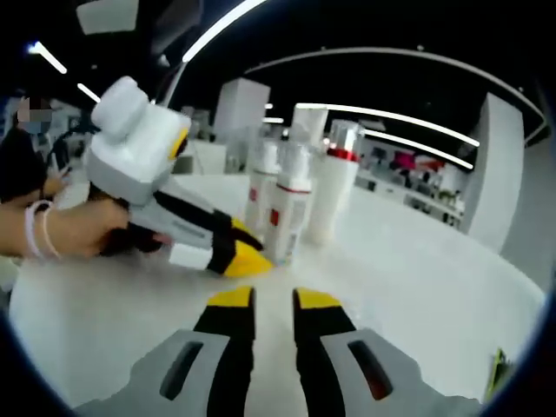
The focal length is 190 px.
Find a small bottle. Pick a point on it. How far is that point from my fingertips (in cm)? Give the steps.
Where the fingertips would meet: at (291, 283), depth: about 12.8 cm
Small bottle: at (292, 190), depth: about 17.3 cm
Forward = object depth - fingertip depth = 17.3 - 12.8 = 4.5 cm
Right of the fingertips: about 0.4 cm
Down from the fingertips: about -7.2 cm
Straight-line distance = sqrt(forward^2 + right^2 + down^2) = sqrt(4.5^2 + 0.4^2 + (-7.2)^2) = 8.5 cm
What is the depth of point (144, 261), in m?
0.14
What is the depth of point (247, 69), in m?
3.14
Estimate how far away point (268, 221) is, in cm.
20.0
